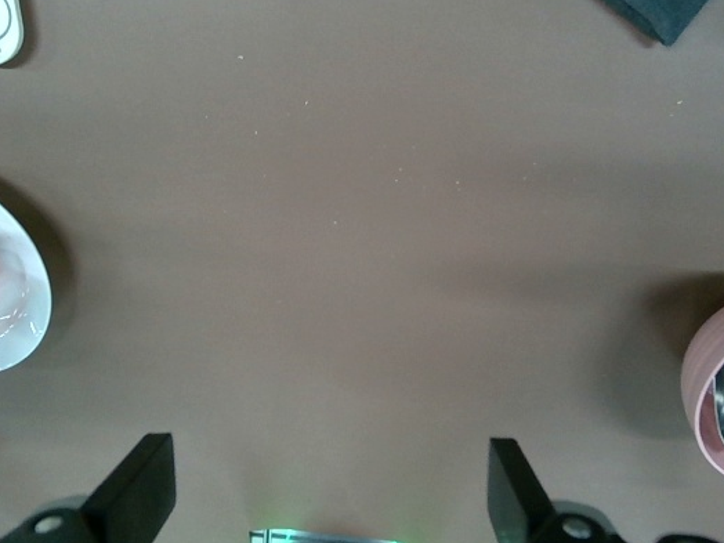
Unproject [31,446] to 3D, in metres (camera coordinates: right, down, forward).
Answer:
(-0.391, 0.208, 0.640)

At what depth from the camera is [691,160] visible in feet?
1.50

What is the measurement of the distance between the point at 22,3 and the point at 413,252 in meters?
0.40

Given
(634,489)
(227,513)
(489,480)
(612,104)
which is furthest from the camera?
(227,513)

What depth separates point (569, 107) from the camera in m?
0.45

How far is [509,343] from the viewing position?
1.790ft

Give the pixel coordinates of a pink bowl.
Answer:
(701,366)

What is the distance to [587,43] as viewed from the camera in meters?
0.42

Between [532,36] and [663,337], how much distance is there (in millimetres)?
325

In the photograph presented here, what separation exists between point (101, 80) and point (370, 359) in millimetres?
364

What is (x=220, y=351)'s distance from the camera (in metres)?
0.57

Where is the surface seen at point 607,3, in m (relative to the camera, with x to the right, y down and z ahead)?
(0.193, -0.211, 0.408)

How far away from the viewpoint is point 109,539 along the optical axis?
0.12 meters

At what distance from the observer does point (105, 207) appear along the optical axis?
0.51m

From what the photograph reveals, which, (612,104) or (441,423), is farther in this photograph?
(441,423)

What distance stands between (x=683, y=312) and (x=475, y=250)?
8.59 inches

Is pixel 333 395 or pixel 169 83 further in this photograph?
pixel 333 395

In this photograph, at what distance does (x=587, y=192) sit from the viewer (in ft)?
1.56
